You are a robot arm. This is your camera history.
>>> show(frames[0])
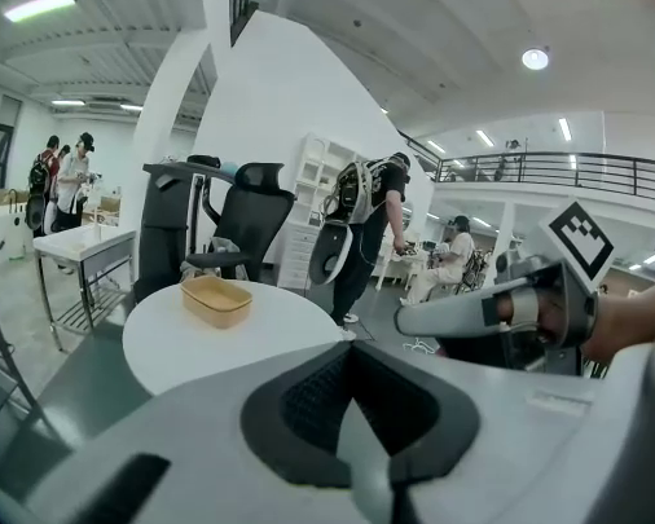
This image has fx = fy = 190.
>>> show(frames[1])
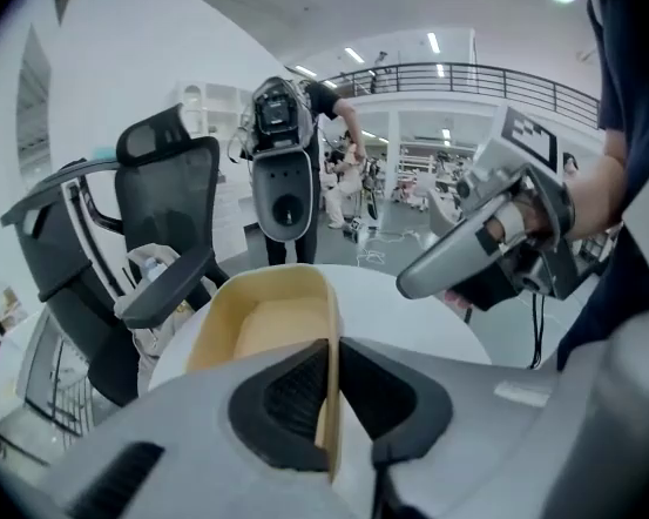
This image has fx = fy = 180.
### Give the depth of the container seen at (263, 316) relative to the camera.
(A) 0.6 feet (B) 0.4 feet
(A) 0.6 feet

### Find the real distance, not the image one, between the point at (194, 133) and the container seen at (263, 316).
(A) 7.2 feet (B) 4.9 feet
(A) 7.2 feet

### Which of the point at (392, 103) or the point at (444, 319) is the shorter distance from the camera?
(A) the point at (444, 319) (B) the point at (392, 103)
(A) the point at (444, 319)

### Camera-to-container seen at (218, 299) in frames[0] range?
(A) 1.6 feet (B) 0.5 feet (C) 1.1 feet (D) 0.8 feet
(A) 1.6 feet

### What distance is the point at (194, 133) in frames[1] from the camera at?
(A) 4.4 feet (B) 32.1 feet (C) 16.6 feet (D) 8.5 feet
(A) 4.4 feet

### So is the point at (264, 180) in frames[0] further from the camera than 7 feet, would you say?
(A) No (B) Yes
(A) No

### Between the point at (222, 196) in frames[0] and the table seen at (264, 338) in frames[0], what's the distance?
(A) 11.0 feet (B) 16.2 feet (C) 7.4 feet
(C) 7.4 feet

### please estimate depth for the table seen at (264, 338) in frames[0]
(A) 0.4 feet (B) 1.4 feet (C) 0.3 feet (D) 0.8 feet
(B) 1.4 feet

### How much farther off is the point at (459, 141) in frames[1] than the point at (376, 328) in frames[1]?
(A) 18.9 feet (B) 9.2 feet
(B) 9.2 feet

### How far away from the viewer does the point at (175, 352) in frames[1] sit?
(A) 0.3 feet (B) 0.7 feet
(B) 0.7 feet

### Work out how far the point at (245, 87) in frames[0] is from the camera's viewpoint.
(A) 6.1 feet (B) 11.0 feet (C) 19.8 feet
(A) 6.1 feet

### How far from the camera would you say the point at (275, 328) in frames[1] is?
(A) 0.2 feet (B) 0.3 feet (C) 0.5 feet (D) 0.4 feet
(C) 0.5 feet

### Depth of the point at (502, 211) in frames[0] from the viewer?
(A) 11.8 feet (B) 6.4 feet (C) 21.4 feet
(A) 11.8 feet

